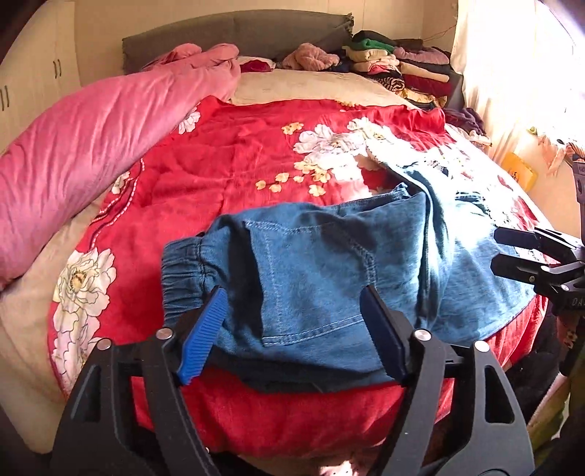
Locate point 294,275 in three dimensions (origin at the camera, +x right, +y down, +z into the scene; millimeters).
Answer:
(2, 34, 184)

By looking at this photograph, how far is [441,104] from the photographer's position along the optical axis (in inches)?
54.42

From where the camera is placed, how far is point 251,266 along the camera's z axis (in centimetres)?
16.6

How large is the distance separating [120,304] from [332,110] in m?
0.58

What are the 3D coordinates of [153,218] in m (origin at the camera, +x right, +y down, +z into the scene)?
(-0.182, -0.020, 0.255)

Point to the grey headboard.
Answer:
[238,40]

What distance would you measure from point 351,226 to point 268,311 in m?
0.12

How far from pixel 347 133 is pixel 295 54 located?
1.51 m

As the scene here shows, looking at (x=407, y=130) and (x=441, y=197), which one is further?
(x=407, y=130)

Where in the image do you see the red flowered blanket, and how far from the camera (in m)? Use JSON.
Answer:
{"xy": [227, 176], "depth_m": 0.315}

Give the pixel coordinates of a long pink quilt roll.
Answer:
(91, 139)

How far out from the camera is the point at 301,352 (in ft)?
0.43

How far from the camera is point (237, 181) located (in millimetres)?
305

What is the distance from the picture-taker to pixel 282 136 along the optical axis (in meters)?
0.38

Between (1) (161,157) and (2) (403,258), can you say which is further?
(1) (161,157)

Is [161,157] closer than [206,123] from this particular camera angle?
Yes

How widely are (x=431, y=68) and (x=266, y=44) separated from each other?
139.8cm

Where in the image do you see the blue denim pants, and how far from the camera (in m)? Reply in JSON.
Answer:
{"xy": [329, 264], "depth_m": 0.203}

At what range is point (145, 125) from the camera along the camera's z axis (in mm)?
360

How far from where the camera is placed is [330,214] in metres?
0.22

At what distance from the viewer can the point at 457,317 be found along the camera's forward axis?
172 mm
